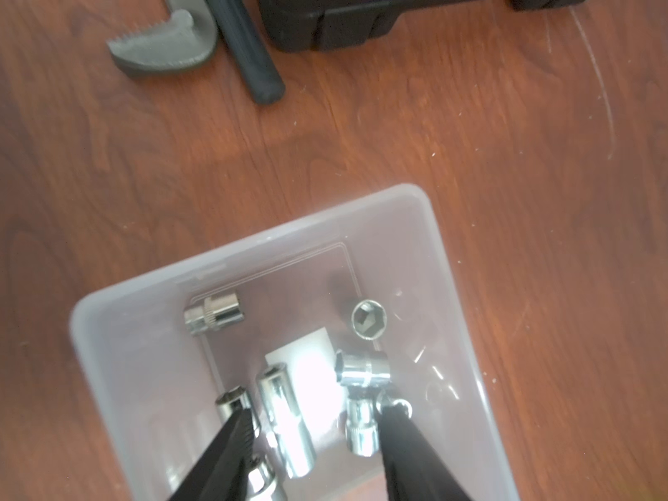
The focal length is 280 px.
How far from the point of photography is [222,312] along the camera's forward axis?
13.5 centimetres

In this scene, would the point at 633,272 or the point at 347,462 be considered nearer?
the point at 347,462

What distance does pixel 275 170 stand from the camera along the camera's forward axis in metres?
0.16

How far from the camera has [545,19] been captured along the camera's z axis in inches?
8.00

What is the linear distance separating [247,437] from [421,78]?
0.20 metres

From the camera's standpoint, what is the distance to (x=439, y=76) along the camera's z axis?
18.3cm

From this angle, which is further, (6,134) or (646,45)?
(646,45)

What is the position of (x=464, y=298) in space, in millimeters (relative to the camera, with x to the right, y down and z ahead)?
(82, 29, 181)

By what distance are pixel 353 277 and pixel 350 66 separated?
117 millimetres

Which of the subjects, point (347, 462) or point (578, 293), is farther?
point (578, 293)

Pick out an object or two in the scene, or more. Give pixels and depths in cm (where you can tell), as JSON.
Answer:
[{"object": "desktop", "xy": [532, 173], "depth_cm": 19.7}, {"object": "storage box", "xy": [255, 242]}, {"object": "sockets", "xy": [285, 412], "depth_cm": 14.1}]

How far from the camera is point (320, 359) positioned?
15.5 centimetres

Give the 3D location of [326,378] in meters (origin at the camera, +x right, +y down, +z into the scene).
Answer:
(-0.005, 0.067, 0.155)

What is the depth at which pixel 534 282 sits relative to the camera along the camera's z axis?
19.4cm

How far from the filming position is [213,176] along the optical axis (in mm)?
148

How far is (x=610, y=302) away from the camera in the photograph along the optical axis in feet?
0.68

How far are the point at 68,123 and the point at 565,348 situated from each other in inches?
12.64

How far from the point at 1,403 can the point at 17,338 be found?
0.096ft
